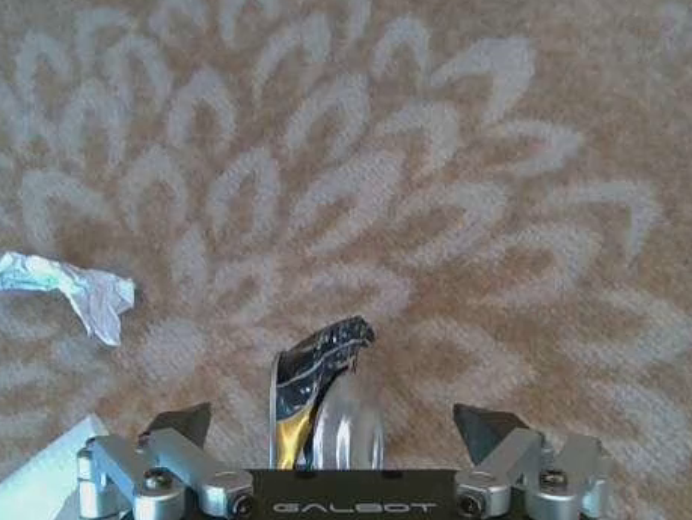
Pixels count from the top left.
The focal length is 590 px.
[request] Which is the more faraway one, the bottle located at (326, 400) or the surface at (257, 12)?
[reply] the surface at (257, 12)
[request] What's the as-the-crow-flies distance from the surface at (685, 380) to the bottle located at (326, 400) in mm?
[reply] 153 millimeters
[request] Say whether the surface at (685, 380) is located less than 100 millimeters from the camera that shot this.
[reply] nope
